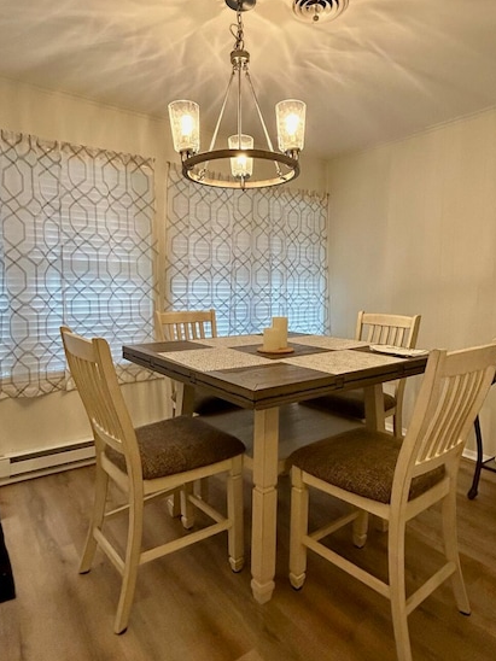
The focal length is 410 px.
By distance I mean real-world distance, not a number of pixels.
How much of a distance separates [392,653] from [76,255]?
99.1 inches

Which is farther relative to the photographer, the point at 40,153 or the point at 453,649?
the point at 40,153

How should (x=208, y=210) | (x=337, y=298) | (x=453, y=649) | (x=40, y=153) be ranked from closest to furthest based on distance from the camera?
(x=453, y=649) < (x=40, y=153) < (x=208, y=210) < (x=337, y=298)

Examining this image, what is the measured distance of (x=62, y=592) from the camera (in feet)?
5.24

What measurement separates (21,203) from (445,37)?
2.37 m

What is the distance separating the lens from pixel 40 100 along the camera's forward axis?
246 cm

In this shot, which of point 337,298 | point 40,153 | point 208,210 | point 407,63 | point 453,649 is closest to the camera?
point 453,649

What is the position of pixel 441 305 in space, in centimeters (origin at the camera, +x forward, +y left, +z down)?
(288, -141, -18)

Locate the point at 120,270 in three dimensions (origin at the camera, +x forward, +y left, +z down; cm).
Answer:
(276, 84, -40)

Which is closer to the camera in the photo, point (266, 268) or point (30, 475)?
point (30, 475)

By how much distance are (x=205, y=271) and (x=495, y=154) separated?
6.90ft

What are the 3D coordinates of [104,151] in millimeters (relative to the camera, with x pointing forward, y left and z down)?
(2639, 908, -1148)

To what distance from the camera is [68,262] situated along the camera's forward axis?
2.58m

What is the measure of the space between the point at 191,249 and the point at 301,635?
7.83 ft

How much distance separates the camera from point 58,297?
2573 millimetres

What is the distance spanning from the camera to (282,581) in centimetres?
161

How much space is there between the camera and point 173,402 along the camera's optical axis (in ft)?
8.81

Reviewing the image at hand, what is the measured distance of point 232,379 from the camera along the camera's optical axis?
1.40 meters

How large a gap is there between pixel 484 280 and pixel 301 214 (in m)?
1.60

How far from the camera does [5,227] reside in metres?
2.38

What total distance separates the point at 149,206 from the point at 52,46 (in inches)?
39.4

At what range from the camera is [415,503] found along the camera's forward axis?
4.17ft

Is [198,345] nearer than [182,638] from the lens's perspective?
No
